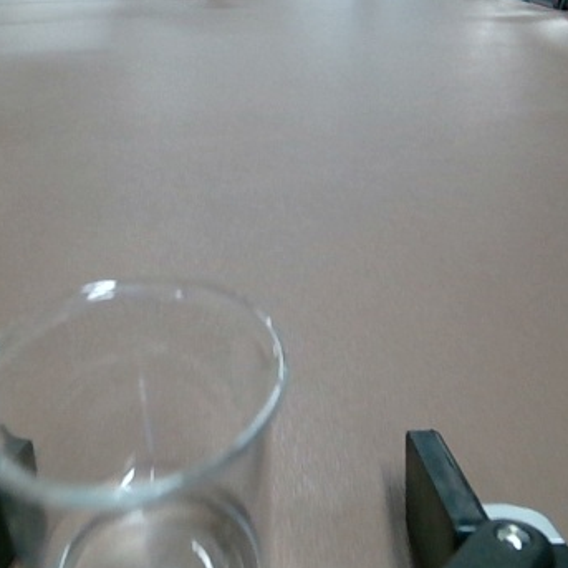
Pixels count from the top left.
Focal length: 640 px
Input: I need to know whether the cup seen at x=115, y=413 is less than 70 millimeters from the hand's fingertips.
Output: yes
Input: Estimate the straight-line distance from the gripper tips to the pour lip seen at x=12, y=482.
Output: 50 millimeters
